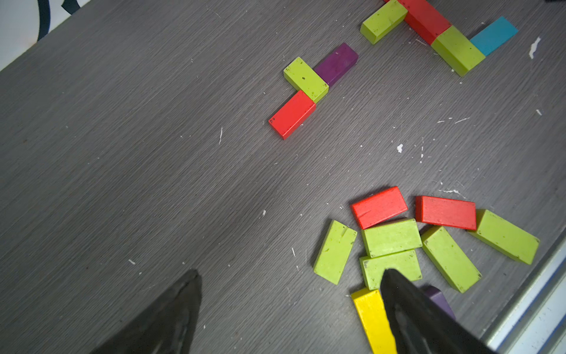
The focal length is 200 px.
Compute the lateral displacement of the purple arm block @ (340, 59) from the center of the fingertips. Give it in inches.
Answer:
right: 2.8 inches
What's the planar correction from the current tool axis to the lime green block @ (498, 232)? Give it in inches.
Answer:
right: 9.1 inches, down: 2.7 inches
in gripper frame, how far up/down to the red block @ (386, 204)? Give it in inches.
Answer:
down: 1.9 inches
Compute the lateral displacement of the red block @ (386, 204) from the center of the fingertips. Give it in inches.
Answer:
right: 4.4 inches
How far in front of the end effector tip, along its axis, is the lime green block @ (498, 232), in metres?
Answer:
0.102 metres
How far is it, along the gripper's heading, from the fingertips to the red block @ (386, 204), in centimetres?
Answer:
12.5 centimetres
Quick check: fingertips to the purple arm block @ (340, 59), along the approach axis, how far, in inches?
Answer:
9.5 inches
